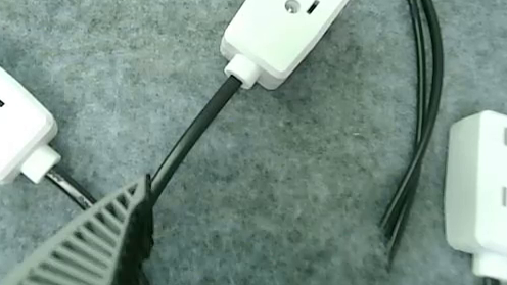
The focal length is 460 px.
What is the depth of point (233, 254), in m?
0.152
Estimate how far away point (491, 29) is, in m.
0.181
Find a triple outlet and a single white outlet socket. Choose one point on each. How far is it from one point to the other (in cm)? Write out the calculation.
Triple outlet: at (490, 184), depth ≈ 15.1 cm
Single white outlet socket: at (287, 15), depth ≈ 14.9 cm
Offset across the image ≈ 8.5 cm
Depth offset = 15.1 - 14.9 = 0.2 cm
Total distance = √(offset across the image² + depth offset²) = √(8.5² + 0.2²) = 8.5 cm
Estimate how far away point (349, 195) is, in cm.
16.0
